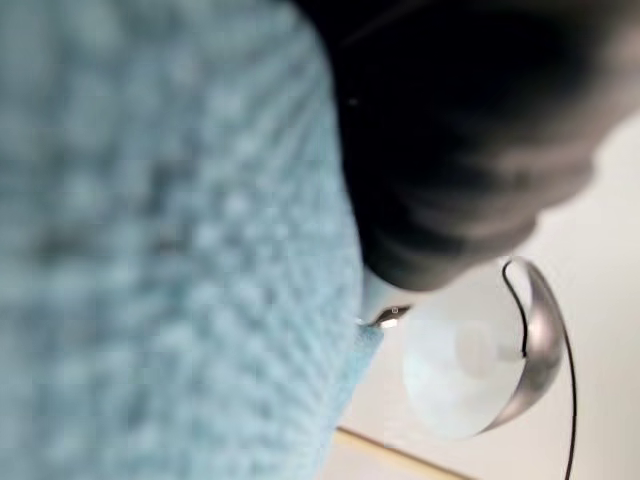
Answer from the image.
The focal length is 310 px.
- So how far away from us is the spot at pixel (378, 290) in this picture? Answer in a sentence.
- The camera depth at the spot at pixel (378, 290) is 9.1 cm.
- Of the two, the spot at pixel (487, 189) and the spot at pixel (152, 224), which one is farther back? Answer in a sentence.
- Of the spot at pixel (487, 189) and the spot at pixel (152, 224), the more remote from the camera is the spot at pixel (487, 189).
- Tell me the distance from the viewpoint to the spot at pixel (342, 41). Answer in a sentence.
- The camera is separated from the spot at pixel (342, 41) by 4.9 cm.
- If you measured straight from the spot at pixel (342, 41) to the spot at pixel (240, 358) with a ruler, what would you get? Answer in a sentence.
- In the real scene, the spot at pixel (342, 41) and the spot at pixel (240, 358) are separated by 5.8 cm, point to point.
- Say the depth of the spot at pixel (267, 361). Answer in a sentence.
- The spot at pixel (267, 361) appears at a camera distance of 6.1 cm.
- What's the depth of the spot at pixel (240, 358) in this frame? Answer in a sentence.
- The distance from the camera to the spot at pixel (240, 358) is 6.1 cm.
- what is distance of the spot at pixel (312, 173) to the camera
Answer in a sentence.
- The spot at pixel (312, 173) appears at a camera distance of 5.5 cm.
